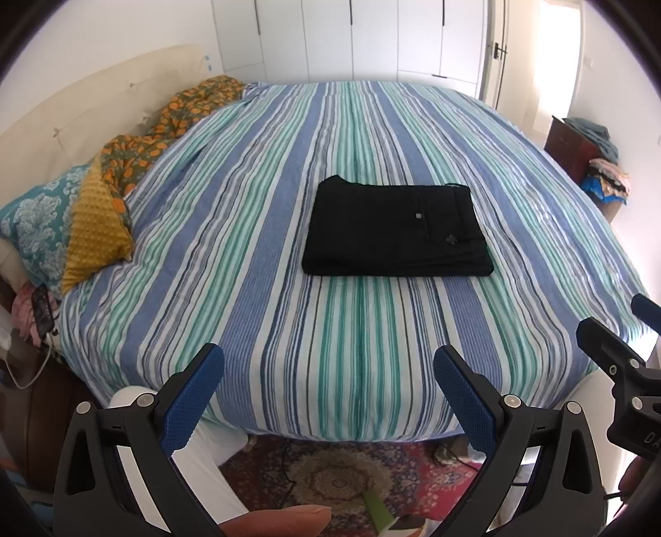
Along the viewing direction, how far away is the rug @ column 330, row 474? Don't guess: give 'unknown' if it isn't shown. 55.7 cm
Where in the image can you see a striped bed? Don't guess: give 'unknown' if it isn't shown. column 359, row 343
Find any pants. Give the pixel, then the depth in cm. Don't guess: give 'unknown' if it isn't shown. column 396, row 231, 39.9 cm
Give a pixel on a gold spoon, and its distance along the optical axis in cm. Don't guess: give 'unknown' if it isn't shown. unknown
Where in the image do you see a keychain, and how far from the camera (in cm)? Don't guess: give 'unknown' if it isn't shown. unknown
